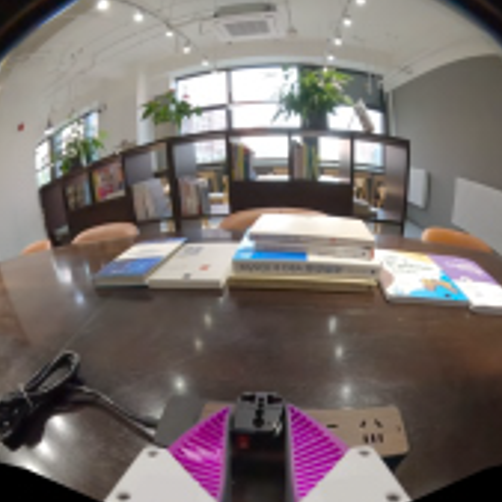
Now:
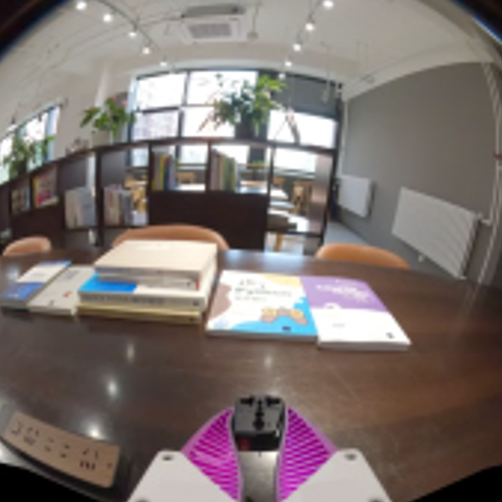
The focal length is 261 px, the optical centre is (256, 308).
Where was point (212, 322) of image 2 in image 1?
[390, 289]
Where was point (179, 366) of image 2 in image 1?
[383, 329]
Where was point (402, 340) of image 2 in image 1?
out of view
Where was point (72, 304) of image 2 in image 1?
[221, 275]
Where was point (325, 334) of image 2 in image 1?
[474, 300]
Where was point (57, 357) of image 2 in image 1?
[229, 331]
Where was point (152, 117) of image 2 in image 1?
[201, 115]
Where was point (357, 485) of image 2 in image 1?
on the gripper
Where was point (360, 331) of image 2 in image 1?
[492, 299]
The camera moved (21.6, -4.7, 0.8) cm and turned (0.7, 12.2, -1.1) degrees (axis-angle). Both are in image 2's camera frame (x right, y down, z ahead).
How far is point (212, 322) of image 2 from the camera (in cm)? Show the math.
Same point in image 1: (390, 289)
Lens distortion: too large to triangulate
Depth ≈ 44.3 cm
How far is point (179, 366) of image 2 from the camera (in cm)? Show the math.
Same point in image 1: (383, 329)
Lens distortion: too large to triangulate
Depth ≈ 35.9 cm
